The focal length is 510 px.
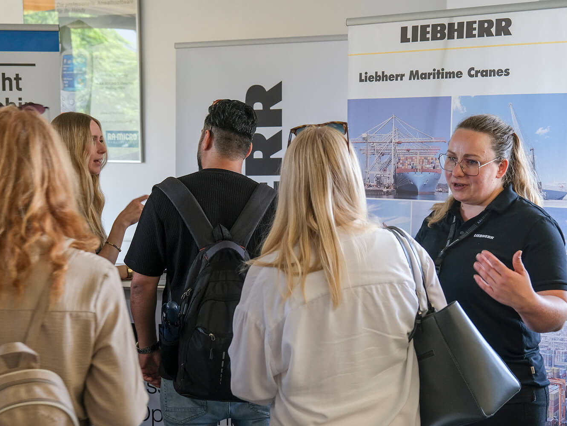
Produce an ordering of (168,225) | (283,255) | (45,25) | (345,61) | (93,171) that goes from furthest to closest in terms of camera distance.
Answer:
(345,61)
(45,25)
(93,171)
(168,225)
(283,255)

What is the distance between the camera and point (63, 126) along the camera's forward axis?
2.38 metres

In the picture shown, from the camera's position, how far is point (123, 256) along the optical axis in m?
4.53

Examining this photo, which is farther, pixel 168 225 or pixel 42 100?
pixel 42 100

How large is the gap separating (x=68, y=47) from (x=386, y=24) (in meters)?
3.02

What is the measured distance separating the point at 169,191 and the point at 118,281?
63 cm

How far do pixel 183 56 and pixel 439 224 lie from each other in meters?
2.62

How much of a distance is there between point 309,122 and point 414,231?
1404mm

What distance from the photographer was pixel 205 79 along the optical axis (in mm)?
3850

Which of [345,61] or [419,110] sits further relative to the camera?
[345,61]

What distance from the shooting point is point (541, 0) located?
7.64 ft

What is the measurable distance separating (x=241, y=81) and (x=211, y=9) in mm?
850

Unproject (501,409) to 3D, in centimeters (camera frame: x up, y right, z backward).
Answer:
(-63, 70, -165)

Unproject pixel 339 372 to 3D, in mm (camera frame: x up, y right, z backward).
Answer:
(-362, 128, -1162)

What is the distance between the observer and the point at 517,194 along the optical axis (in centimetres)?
182

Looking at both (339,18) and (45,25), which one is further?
(339,18)

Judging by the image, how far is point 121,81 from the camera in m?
4.37

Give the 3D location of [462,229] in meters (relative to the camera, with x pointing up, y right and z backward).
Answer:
(-0.06, 0.65, -1.86)

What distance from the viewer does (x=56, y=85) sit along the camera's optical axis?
303 centimetres

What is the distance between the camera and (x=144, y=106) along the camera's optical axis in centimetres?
438

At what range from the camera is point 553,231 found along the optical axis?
1.68m

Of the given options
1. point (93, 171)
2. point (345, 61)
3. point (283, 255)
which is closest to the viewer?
point (283, 255)

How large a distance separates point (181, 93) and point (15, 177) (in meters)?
3.03
